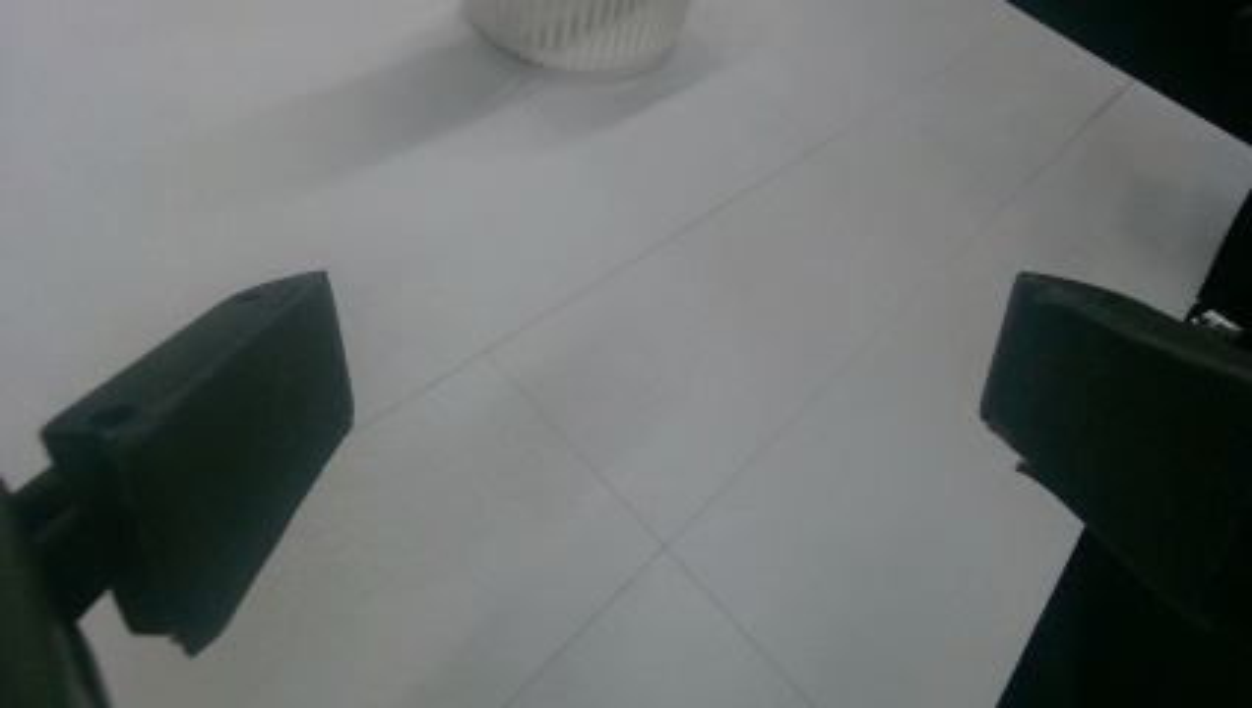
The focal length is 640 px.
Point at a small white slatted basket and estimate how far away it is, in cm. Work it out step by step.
Position in the image: (586, 36)
Endpoints: (488, 35), (677, 35)
Span in pixels = 677 - 488 = 189 px
Actual span ≈ 9.9 cm
Depth = focal length * actual span / span in pixels = 640 * 9.9 / 189 = 33.5 cm
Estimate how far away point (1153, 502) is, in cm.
6.7
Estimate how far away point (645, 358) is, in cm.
24.7
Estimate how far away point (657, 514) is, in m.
0.213
